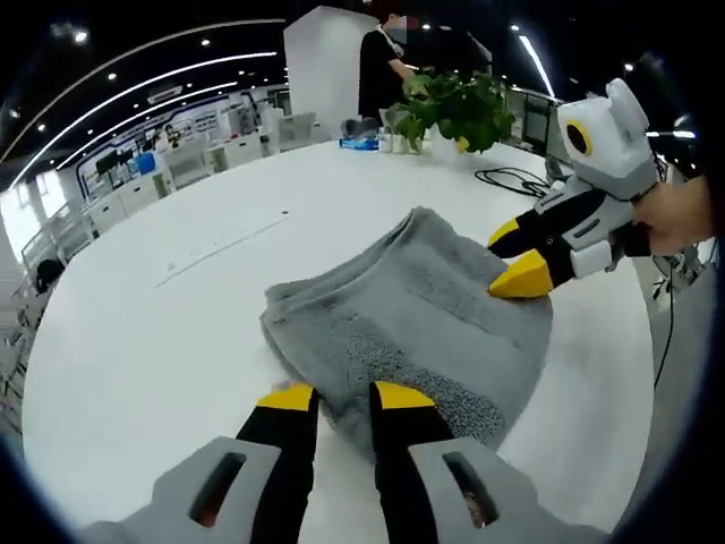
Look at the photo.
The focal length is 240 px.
| pixel <312, 290> distance to camera (inches) | 6.5 |
| pixel <214, 393> depth value (inches) | 5.7 |
| pixel <418, 315> or pixel <160, 264> farther away | pixel <160, 264> |
| foreground pick, pixel <330, 196> vs pixel <220, 432> | pixel <220, 432> |
| pixel <418, 315> distance from pixel <220, 432> (inches) | 6.3 |
| pixel <437, 156> observed depth (inches) | 26.0 |
